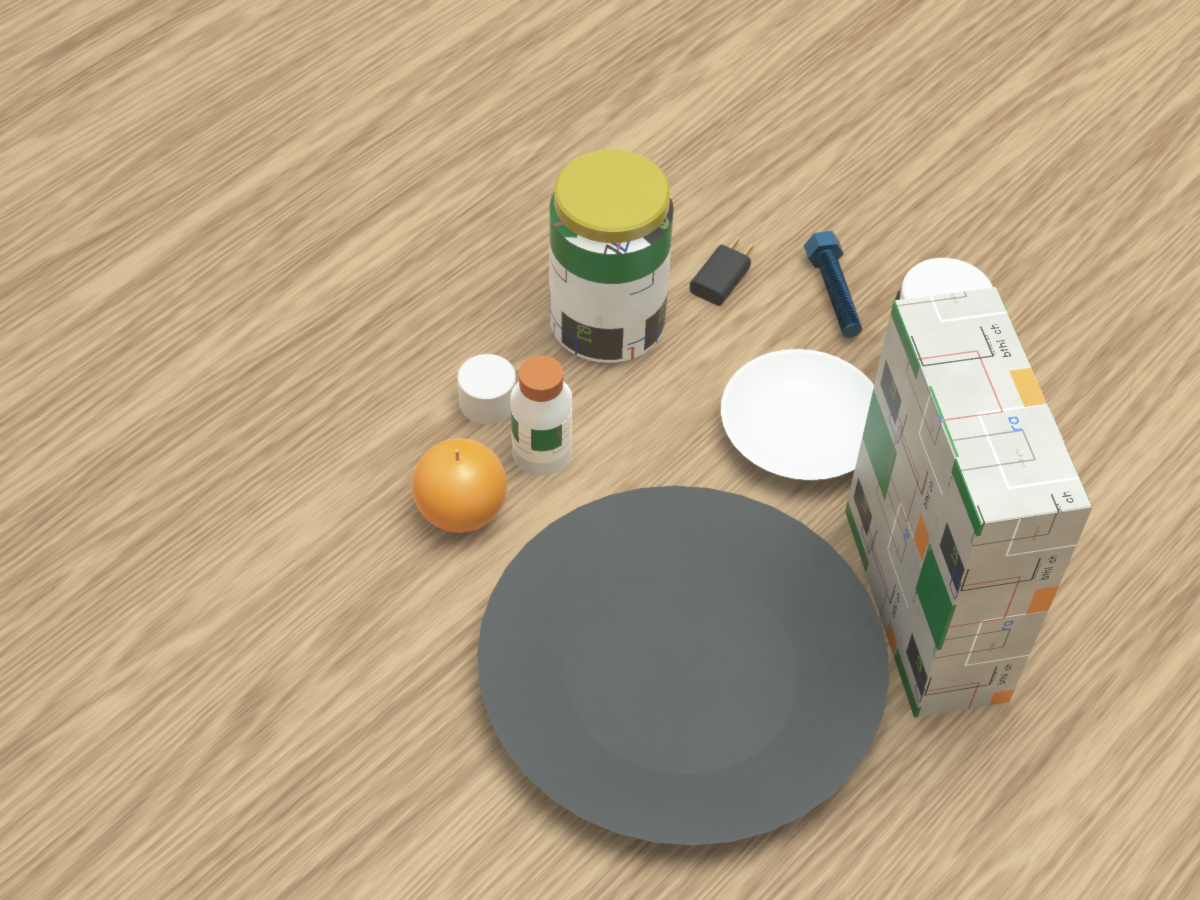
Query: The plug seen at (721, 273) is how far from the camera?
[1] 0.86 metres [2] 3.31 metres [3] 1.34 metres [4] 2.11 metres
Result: 3
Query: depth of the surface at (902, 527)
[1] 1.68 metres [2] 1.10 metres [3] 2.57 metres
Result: 2
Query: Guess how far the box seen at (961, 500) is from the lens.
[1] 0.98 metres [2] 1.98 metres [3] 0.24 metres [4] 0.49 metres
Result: 1
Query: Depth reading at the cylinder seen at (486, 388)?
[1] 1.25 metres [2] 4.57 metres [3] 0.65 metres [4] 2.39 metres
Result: 1
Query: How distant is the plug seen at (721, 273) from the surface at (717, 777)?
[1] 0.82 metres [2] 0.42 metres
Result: 2
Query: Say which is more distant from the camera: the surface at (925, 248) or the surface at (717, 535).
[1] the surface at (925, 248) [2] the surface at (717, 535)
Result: 1
